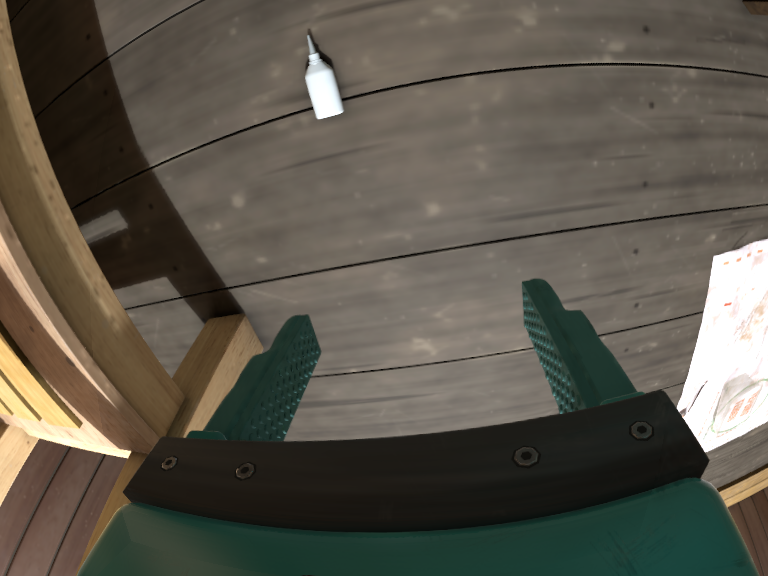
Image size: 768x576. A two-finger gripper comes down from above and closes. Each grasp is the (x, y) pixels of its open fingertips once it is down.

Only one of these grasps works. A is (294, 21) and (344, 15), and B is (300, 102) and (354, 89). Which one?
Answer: B

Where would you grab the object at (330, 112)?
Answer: [[297, 83], [345, 68]]

